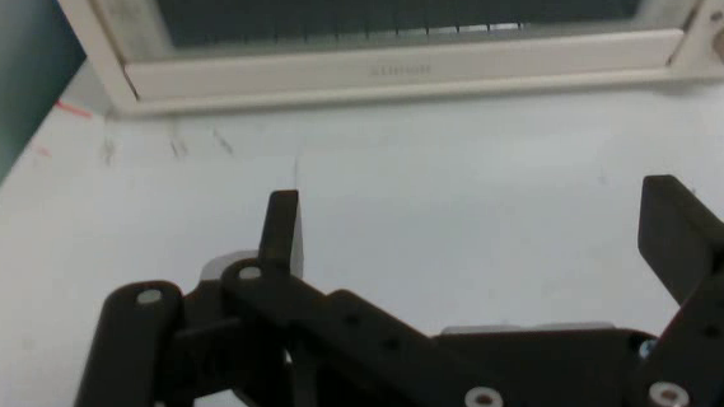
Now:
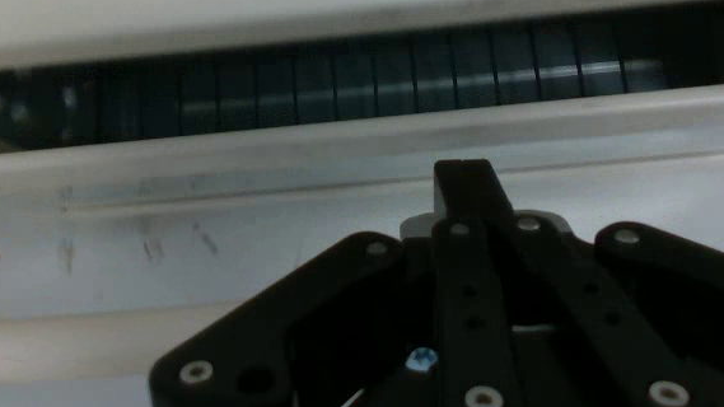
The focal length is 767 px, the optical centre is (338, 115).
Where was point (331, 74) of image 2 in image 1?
[332, 11]
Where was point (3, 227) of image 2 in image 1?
[55, 132]
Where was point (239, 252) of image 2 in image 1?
[250, 151]
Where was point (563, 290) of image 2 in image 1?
out of view
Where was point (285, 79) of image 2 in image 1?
[297, 14]
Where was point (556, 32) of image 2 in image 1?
out of view
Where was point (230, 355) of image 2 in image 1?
on the gripper
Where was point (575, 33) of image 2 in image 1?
out of view
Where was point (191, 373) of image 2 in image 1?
on the gripper
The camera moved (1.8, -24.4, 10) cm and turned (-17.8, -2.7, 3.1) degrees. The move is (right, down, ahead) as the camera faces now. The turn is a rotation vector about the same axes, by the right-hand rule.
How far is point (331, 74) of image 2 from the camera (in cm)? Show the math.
Same point in image 1: (332, 11)
Lens distortion: small
With the camera's turn undone = (332, 11) rotated by (17.8, 2.7, -3.1) degrees = (357, -252)
Parallax in y = -252 - 74 = -326 px
Pixels from centre = -252 - 115 = -367 px
Depth = (focal length * move down - pixels from centre * move ahead) / parallax = (767 * (-24.4) - (-367) * 10) / (-326) = (-18714.8 - (-3670)) / (-326) = -15044.8 / (-326) = 46.1 cm
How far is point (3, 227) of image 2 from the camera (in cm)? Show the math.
Same point in image 1: (55, 132)
Lens distortion: small
With the camera's turn undone = (55, 132) rotated by (17.8, 2.7, -3.1) degrees = (80, -96)
Parallax in y = -96 - 227 = -323 px
Pixels from centre = -96 - 115 = -211 px
Depth = (focal length * move down - pixels from centre * move ahead) / parallax = (767 * (-24.4) - (-211) * 10) / (-323) = (-18714.8 - (-2110)) / (-323) = -16604.8 / (-323) = 51.4 cm
